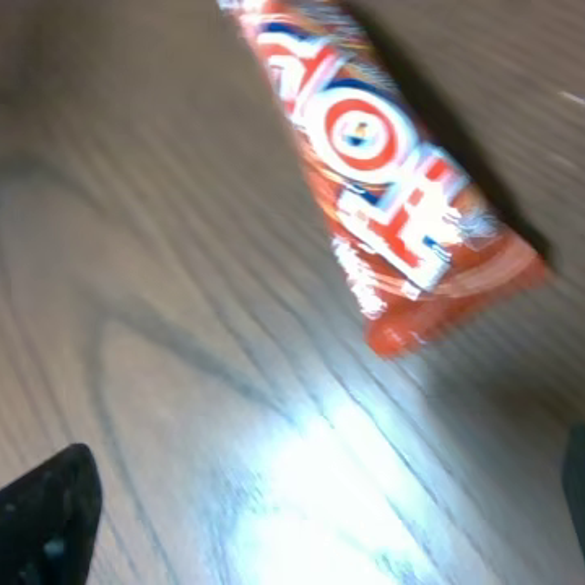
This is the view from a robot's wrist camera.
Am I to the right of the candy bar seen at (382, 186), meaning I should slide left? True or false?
False.
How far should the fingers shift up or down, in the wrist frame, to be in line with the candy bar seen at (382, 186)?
1.4 inches up.
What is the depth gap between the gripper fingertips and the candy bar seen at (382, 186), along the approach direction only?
2.9 inches.
